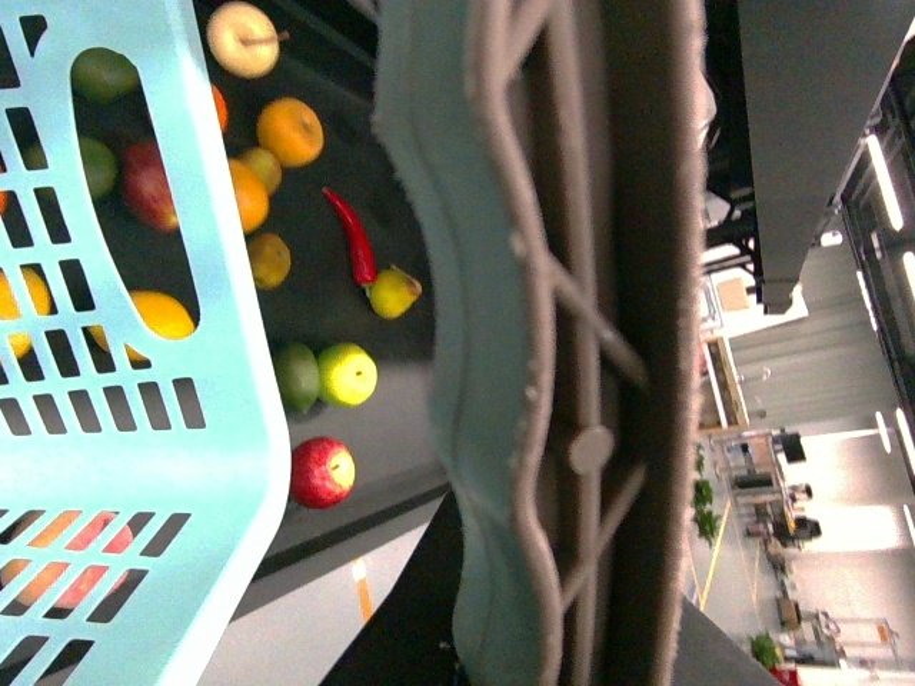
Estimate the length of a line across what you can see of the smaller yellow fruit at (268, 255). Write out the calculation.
True span ≈ 6.2 cm
Endpoints: (263, 233), (277, 285)
Apparent span = √((277 - 263)² + (285 - 233)²) = 54 px
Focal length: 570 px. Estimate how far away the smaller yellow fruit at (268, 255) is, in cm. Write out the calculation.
Distance = focal length × true span / apparent span = 570 × 6.2 / 54 = 65.4 cm
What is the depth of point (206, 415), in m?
0.244
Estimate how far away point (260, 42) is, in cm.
68.0
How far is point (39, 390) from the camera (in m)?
0.259
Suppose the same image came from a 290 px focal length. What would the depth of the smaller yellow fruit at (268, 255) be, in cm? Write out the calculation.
Distance = focal length × true span / apparent span = 290 × 6.2 / 54 = 33.3 cm
